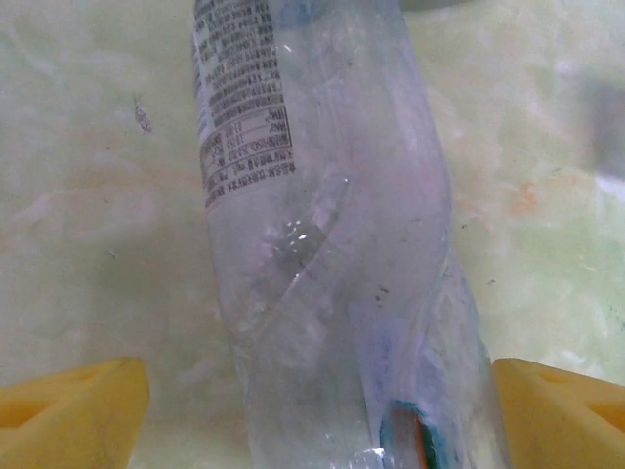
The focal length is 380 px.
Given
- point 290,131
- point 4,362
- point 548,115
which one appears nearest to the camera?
point 290,131

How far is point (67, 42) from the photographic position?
4.37 inches

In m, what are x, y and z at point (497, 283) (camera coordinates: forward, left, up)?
(0.131, -0.063, -0.017)

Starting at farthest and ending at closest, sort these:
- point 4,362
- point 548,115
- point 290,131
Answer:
1. point 548,115
2. point 4,362
3. point 290,131

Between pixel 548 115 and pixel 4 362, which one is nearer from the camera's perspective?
pixel 4 362

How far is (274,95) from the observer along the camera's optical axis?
7.1 cm

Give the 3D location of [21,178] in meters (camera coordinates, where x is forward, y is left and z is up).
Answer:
(0.104, 0.079, 0.015)

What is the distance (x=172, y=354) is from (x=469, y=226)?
103 millimetres

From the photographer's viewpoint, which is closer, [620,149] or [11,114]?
[11,114]

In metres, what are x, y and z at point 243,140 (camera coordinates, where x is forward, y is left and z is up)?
(0.071, 0.013, 0.017)

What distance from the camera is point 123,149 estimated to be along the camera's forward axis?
110 millimetres

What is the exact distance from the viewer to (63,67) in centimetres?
11.0

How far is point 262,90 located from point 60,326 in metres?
0.08

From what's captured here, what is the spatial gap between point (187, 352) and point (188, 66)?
85 millimetres

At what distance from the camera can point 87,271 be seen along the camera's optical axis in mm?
104

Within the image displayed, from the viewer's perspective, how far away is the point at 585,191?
5.67 inches

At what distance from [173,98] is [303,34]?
0.06 m

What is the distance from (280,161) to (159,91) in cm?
6.8

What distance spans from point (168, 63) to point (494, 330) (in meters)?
0.14

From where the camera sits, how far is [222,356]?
109 millimetres

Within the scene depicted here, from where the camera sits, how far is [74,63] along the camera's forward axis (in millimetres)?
111

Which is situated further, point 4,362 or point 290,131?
point 4,362

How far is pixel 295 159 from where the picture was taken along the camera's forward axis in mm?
70
